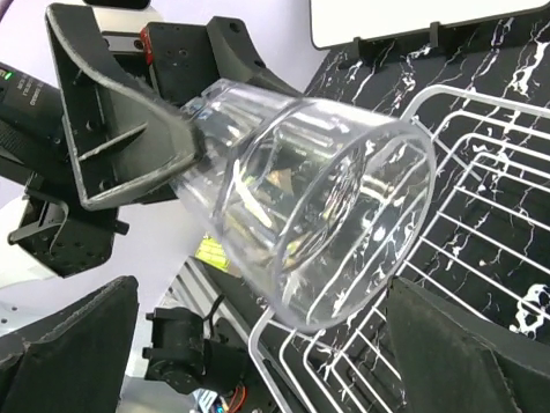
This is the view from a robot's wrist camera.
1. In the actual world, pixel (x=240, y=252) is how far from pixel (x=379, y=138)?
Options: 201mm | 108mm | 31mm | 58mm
58mm
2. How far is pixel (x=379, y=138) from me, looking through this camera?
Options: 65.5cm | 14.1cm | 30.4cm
14.1cm
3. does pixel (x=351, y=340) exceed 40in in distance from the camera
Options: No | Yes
No
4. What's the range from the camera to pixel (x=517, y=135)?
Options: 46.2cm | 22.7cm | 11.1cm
46.2cm
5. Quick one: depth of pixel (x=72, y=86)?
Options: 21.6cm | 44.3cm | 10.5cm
21.6cm
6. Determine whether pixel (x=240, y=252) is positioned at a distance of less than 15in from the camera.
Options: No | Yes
Yes
